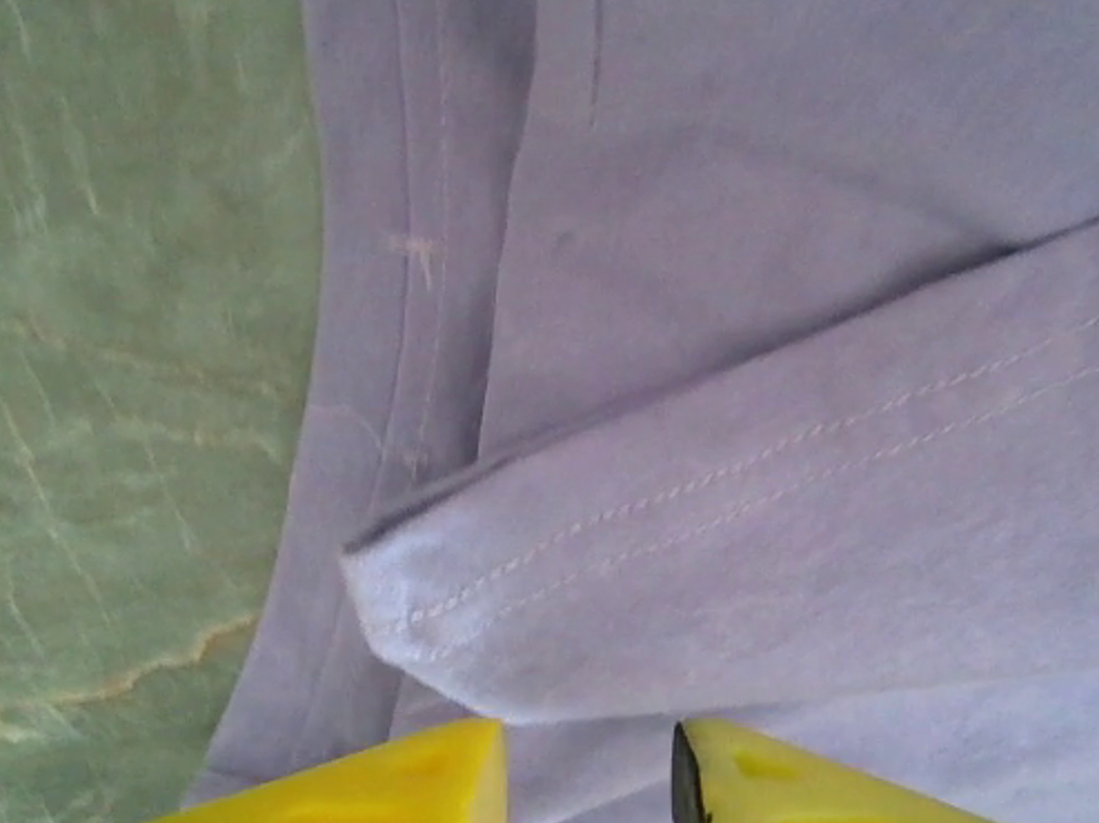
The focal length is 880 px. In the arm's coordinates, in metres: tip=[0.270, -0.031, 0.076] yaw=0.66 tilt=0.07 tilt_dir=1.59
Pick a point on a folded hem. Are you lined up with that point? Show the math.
Folded hem: pixel (539, 579)
Spot straight below the gripper: (569, 560)
Offset right in the picture ~ -0.005 m
Offset up in the picture ~ -0.003 m
Picture right, in the arm's axes = (cos(yaw), sin(yaw)) = (cos(0.66), sin(0.66)) = (0.790, 0.613)
Picture up, in the arm's axes = (-sin(yaw), cos(yaw)) = (-0.613, 0.790)
Move = offset right * picture right + offset up * picture up = -0.005 * (0.790, 0.613) + (-0.003) * (-0.613, 0.790) = (-0.002, -0.005) m
Target = tip + move = (0.270, -0.031) + (-0.002, -0.005) = (0.268, -0.036) m
Length of the move = sqrt((-0.002)**2 + (-0.005)**2) = 0.005 m
Lined up (within 0.02 m)? 0.005 < 0.02, so yes
